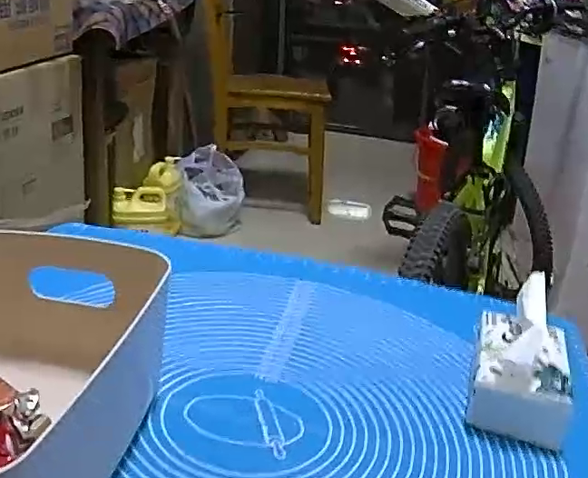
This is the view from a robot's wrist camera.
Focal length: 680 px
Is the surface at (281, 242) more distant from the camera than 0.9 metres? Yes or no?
yes
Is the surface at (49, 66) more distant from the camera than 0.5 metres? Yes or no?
yes
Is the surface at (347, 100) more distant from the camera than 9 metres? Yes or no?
no
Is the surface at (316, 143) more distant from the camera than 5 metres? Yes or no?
no
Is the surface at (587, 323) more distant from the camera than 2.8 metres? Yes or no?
no
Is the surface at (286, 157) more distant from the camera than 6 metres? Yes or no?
no
